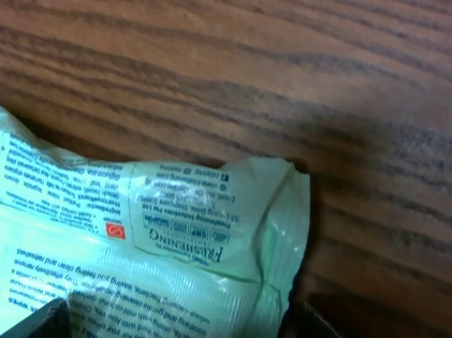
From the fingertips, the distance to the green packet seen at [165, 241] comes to 0.9 inches.
